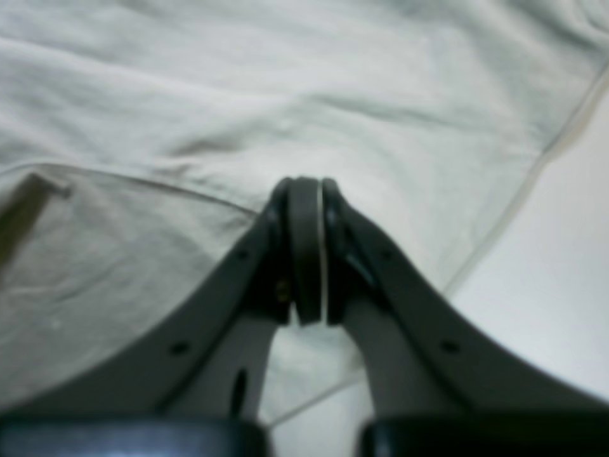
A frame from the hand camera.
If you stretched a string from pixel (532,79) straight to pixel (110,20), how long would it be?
I get 20.0 cm.
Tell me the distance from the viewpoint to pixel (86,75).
It's about 16.6 cm away.
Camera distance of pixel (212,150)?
16.1 cm, roughly.
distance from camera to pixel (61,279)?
I'd say 15.8 cm.
